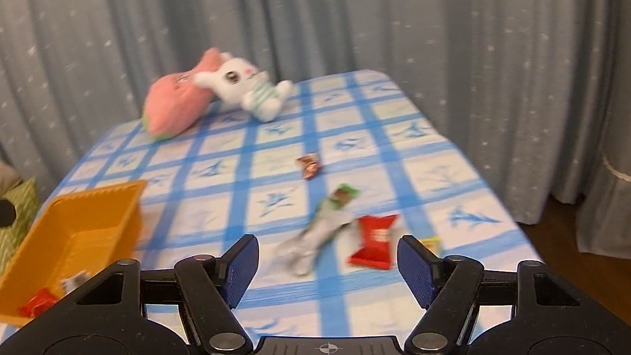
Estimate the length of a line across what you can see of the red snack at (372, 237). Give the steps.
True size ≈ 5.6 cm
Endpoints: (369, 267), (375, 216)
Apparent size = √((375 − 369)² + (267 − 216)²) = 51 px
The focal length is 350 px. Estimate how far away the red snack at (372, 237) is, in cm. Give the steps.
Depth = focal length × true size / apparent size = 350 × 5.6 / 51 = 38.4 cm
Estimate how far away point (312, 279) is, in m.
0.357
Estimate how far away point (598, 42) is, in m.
0.906
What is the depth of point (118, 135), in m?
0.827
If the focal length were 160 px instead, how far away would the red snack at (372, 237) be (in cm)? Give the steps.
Depth = focal length × true size / apparent size = 160 × 5.6 / 51 = 17.6 cm
